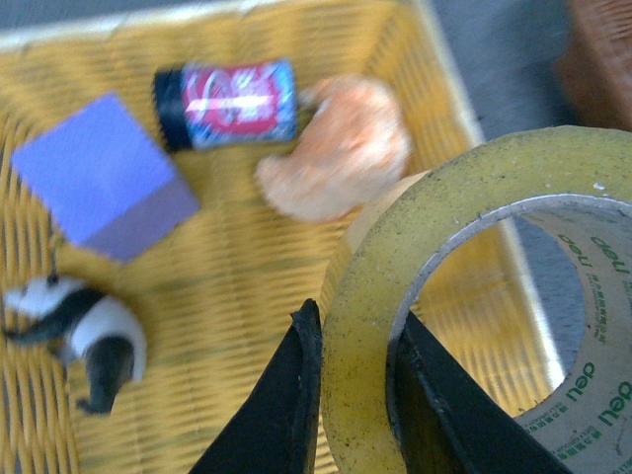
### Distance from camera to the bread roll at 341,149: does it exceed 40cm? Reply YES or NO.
NO

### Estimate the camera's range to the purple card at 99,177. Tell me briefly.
Approximately 18cm.

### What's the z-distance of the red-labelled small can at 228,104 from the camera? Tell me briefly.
It's roughly 22cm from the lens.

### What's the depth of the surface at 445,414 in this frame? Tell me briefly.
Approximately 7cm.

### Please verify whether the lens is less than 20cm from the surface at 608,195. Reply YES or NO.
YES

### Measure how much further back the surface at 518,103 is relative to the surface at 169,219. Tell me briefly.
It's 6cm farther away.

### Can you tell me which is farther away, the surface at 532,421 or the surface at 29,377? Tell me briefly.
I think the surface at 29,377.

